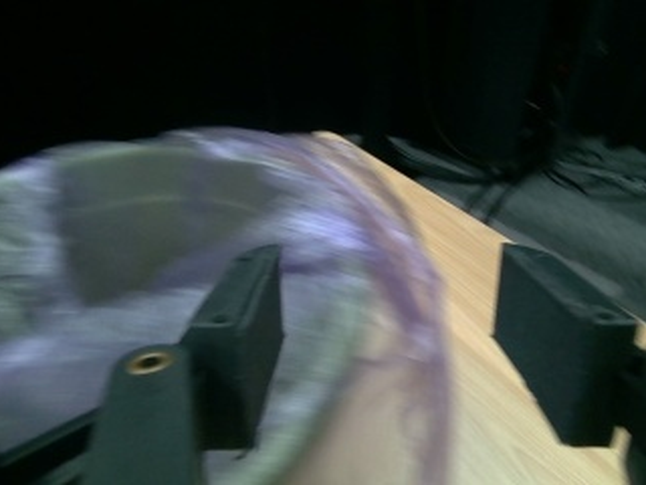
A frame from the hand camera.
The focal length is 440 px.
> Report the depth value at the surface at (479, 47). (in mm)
It's 1368 millimeters away.
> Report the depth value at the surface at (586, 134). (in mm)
It's 1885 millimeters away.
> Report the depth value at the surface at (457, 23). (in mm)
It's 1362 millimeters away.
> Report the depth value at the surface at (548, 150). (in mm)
It's 1602 millimeters away.
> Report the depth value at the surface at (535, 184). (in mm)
It's 1654 millimeters away.
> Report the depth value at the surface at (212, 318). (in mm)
It's 73 millimeters away.
